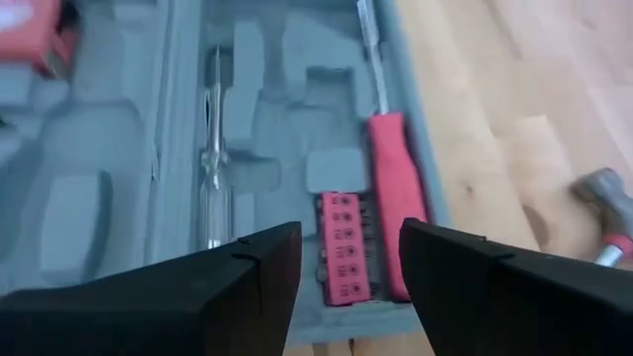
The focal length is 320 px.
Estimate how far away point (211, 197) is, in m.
0.152
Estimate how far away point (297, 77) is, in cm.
17.9
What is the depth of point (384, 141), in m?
0.160
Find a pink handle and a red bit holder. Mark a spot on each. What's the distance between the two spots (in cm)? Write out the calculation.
Pink handle: pixel (401, 198), depth ≈ 14.9 cm
Red bit holder: pixel (348, 292), depth ≈ 13.5 cm
Gap in the image plane ≈ 4.6 cm
Depth gap = 14.9 − 13.5 = 1.4 cm
Distance = √(gap in the image plane² + depth gap²) = √(4.6² + 1.4²) = 4.8 cm
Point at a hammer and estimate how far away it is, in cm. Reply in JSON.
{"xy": [598, 188], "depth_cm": 17.8}
